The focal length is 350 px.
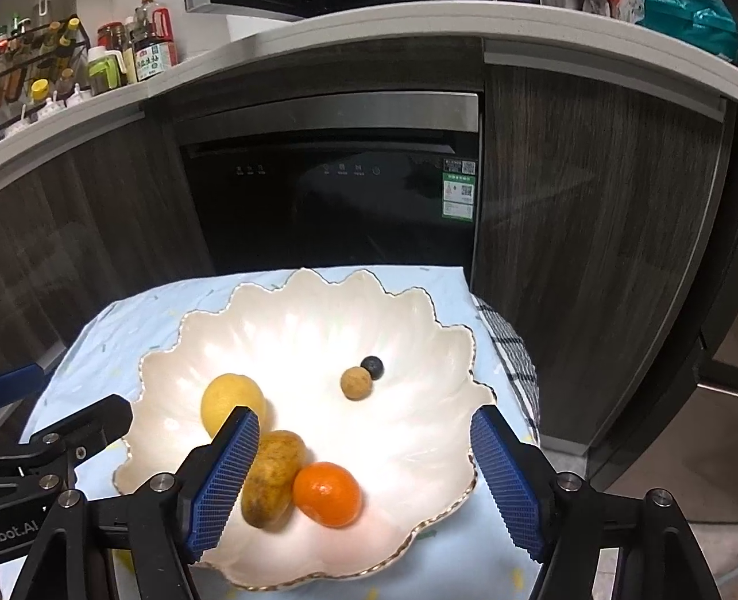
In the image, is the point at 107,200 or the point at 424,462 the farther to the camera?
the point at 107,200

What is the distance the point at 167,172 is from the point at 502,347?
723mm

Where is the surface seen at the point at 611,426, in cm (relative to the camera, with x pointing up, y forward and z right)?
(-24.1, 54.2, 48.0)

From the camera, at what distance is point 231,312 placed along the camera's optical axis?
327 millimetres

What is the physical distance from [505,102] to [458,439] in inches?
14.32

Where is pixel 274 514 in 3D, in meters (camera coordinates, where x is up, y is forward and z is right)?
(-0.129, 0.180, -0.057)

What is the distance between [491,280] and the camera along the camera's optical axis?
19.67 inches

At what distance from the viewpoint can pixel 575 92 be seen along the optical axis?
29.7 cm

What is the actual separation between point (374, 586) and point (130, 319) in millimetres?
448

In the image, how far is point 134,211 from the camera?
592 millimetres

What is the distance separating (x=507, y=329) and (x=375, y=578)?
0.274 metres

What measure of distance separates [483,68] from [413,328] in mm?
311

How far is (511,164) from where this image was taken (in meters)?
0.389

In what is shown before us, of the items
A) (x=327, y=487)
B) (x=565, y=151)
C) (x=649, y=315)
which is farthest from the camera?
(x=649, y=315)

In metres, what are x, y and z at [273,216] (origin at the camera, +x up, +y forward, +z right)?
(0.152, 0.613, -0.172)

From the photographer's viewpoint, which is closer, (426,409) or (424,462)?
(424,462)

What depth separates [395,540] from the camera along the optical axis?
15.6 centimetres

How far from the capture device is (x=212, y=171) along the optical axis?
608 mm

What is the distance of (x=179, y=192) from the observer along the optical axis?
67.2 centimetres

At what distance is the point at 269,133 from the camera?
50.8cm

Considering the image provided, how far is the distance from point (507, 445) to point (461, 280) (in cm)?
32.9

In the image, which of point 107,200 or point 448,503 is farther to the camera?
point 107,200

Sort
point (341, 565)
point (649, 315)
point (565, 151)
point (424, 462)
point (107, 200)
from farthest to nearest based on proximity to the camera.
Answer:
1. point (107, 200)
2. point (649, 315)
3. point (565, 151)
4. point (424, 462)
5. point (341, 565)
